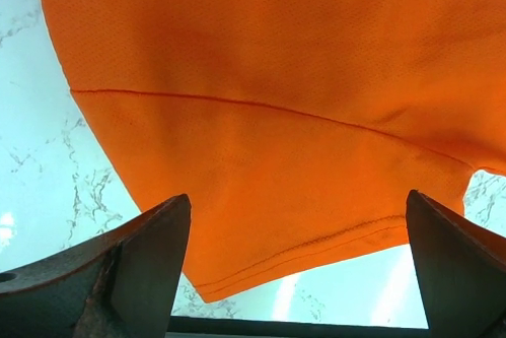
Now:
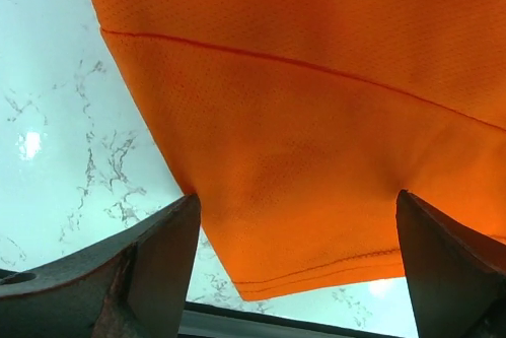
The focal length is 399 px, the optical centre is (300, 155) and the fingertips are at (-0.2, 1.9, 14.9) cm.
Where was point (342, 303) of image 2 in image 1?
[296, 297]
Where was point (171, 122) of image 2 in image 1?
[133, 158]
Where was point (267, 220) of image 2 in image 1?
[219, 228]
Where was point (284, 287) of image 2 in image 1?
[236, 285]
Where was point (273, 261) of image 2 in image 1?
[224, 261]
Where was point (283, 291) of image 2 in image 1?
[236, 289]
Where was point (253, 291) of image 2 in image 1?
[211, 292]
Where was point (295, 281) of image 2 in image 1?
[245, 278]
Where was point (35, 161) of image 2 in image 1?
[34, 203]
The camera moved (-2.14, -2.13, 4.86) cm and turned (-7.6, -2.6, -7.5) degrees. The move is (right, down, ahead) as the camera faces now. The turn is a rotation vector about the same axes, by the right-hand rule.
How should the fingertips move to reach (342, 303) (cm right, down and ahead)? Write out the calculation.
Match in image 1: (296, 297)
Lens distortion: small
With the camera's turn undone = (296, 297) rotated by (7.6, 2.6, 7.5) degrees = (299, 239)
Parallax in y = 239 − 303 = -64 px
Pixels from centre = 239 − 155 = 84 px
Depth = (focal length × move down − pixels from centre × move ahead) / parallax = (399 × (-2.13) − 84 × 4.86) / (-64) = (-849.87 − 408.24) / (-64) = -1258.11 / (-64) = 19.7 cm
Right of the camera = (x − centre x) × depth / focal length = (342 − 300) × 19.7 / 399 = 2.1 cm
Down from the camera = (y − centre y) × depth / focal length = (303 − 155) × 19.7 / 399 = 7.3 cm
Offset = (right, down, depth) − fingertips = (2.1, 7.3, 19.7) − (-0.2, 1.9, 14.9) = (2.3, 5.4, 4.8) cm
Would closing now pinch that exact spot? no
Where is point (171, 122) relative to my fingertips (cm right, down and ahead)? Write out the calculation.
Match in image 1: (133, 158)
Lens distortion: small
With the camera's turn undone = (133, 158) rotated by (7.6, 2.6, 7.5) degrees = (157, 85)
Parallax in y = 85 − 122 = -37 px
Pixels from centre = 85 − 155 = -70 px
Depth = (focal length × move down − pixels from centre × move ahead) / parallax = (399 × (-2.13) − (-70) × 4.86) / (-37) = (-849.87 − (-340.2)) / (-37) = -509.67 / (-37) = 13.8 cm
Right of the camera = (x − centre x) × depth / focal length = (171 − 300) × 13.8 / 399 = -4.5 cm
Down from the camera = (y − centre y) × depth / focal length = (122 − 155) × 13.8 / 399 = -1.1 cm
Offset = (right, down, depth) − fingertips = (-4.5, -1.1, 13.8) − (-0.2, 1.9, 14.9) = (-4.3, -3.0, -1.1) cm
Would closing now pinch that exact spot? no
